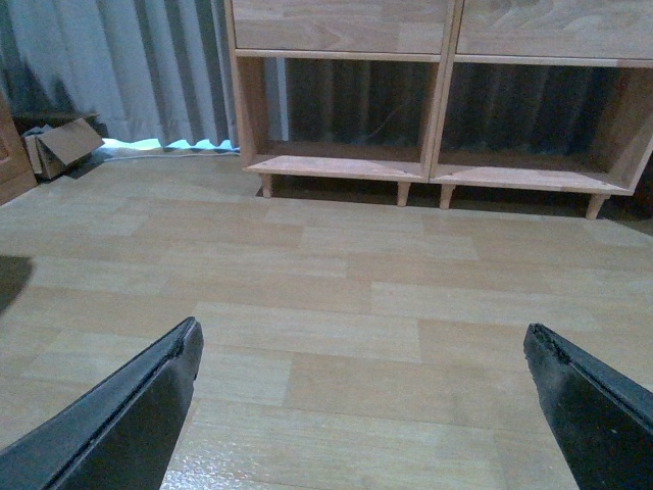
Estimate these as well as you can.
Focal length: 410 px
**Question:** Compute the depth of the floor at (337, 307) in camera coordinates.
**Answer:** about 35.7 inches

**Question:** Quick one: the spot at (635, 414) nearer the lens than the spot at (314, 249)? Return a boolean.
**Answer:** true

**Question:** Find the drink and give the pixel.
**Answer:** can't see any drink

